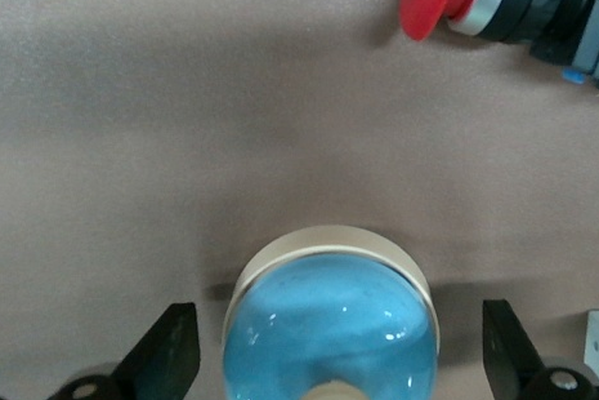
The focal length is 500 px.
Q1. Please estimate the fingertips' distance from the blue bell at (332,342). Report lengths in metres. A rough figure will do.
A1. 0.04 m

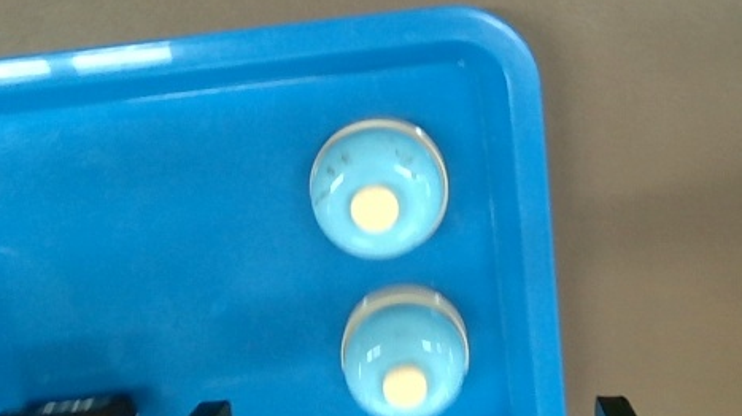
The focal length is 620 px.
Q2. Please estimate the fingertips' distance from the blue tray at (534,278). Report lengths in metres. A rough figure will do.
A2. 0.13 m

